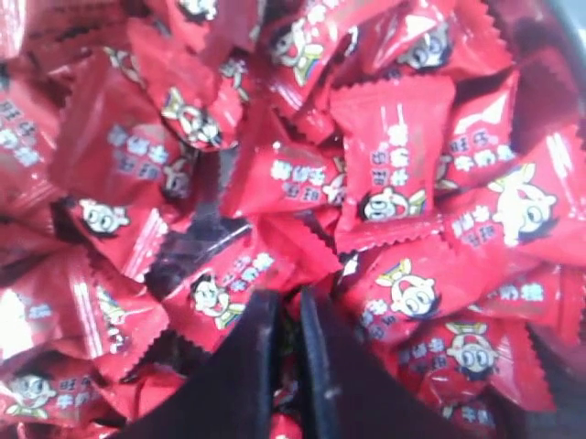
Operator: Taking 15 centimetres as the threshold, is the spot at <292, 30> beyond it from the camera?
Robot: No.
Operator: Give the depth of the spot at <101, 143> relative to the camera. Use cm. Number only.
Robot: 10.0
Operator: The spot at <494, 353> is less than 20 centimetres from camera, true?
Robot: Yes.
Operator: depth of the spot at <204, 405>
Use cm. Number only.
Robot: 6.6
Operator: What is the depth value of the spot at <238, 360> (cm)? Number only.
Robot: 8.1
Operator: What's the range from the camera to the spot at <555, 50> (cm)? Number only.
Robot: 9.2
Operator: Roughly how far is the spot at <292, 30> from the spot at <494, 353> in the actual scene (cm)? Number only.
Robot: 9.3
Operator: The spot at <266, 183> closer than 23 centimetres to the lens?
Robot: Yes.
